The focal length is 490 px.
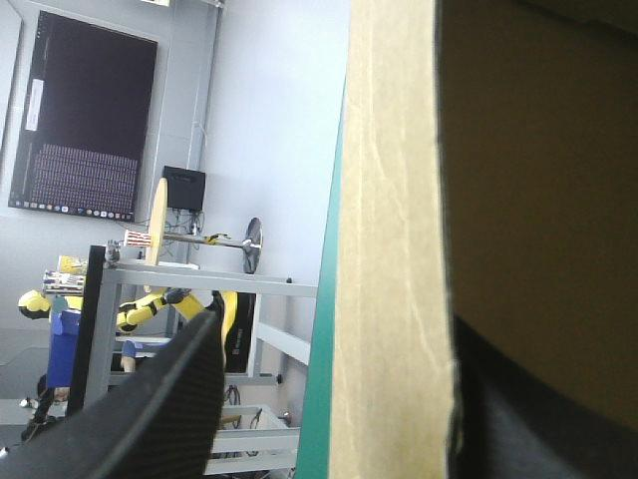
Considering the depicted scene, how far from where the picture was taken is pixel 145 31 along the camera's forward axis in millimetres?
5319

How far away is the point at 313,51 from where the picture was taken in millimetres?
3431

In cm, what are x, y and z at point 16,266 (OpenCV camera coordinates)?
(-291.7, 50.8, 487.0)

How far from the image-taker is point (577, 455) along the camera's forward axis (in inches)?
2.40

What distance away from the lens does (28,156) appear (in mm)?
4910

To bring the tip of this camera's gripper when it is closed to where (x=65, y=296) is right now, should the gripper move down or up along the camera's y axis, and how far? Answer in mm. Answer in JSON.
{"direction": "down", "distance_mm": 399}

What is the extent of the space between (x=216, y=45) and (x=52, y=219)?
2.638m

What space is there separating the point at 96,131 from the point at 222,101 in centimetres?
134.4

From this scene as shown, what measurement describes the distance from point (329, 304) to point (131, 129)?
5177 millimetres

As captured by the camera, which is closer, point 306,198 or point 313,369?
point 313,369

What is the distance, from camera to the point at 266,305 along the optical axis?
3504mm

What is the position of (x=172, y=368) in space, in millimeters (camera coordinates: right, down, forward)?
(-25, 28, 89)

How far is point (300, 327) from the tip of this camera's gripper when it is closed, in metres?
2.983

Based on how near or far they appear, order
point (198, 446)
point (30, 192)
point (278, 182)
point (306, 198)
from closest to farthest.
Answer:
point (198, 446), point (306, 198), point (278, 182), point (30, 192)

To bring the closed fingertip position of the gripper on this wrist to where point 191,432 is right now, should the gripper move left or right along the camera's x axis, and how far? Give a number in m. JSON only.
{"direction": "left", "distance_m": 0.025}

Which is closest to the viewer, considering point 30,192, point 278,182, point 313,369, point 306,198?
point 313,369

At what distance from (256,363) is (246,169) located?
1.838 metres

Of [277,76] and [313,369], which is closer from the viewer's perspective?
[313,369]

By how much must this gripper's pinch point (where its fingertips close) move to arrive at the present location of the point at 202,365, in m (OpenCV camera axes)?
(-0.024, -0.001, -0.021)

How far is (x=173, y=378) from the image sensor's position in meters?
0.086

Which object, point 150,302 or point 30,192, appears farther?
point 30,192

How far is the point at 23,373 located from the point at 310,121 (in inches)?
142.54

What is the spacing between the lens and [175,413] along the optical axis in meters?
0.084

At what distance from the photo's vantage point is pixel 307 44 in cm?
355.0

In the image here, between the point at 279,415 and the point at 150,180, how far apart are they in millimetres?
3205

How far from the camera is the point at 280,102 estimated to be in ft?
12.866

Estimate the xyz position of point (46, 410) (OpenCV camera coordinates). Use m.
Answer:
(-1.195, 0.871, 2.217)
